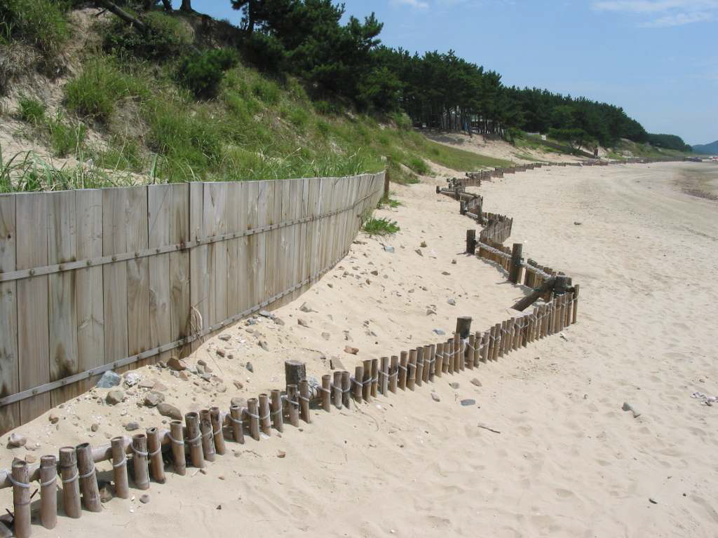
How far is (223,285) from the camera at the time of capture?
5.65m

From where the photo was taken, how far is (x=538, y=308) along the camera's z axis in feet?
26.9

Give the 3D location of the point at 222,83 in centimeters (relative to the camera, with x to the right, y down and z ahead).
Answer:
(-395, -539, 1802)

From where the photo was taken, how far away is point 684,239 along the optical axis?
57.4ft

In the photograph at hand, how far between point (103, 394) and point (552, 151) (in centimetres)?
7906

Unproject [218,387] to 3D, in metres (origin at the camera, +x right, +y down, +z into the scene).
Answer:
(-1.12, 0.95, 4.96)

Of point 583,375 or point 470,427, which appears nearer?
point 470,427

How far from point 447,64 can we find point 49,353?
65.4 meters

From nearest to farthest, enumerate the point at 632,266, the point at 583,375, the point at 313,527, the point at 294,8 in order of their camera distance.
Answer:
the point at 313,527, the point at 583,375, the point at 632,266, the point at 294,8

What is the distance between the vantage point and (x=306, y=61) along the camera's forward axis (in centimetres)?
2597

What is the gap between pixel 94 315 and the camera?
167 inches

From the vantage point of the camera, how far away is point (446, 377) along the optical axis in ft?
20.8

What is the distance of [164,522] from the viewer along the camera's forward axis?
134 inches

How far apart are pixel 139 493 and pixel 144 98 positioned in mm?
11100

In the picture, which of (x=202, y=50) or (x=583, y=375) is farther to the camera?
(x=202, y=50)

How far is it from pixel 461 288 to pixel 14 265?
24.7 feet

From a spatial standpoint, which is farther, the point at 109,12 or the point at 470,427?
the point at 109,12

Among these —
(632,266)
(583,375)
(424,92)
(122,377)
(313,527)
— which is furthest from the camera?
(424,92)

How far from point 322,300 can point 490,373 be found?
85.5 inches

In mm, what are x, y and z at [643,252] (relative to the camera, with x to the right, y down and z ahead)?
(6739, -391, 14734)

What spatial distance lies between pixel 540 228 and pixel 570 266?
500cm

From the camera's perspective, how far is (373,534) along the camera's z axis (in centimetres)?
372

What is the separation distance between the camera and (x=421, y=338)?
7.48 meters
